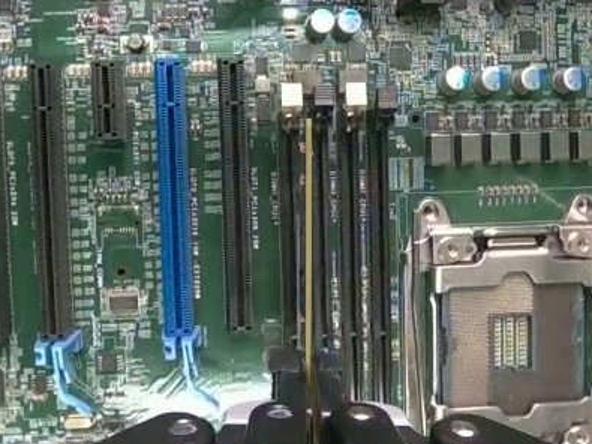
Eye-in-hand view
<question>Point to the empty silver processor socket, then give the depth in centimeters.</question>
<answer>(513, 330), 21.4 cm</answer>
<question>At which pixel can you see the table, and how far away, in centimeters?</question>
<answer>Not found</answer>
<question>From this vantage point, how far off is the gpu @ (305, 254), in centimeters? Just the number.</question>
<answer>No gpu in this image</answer>
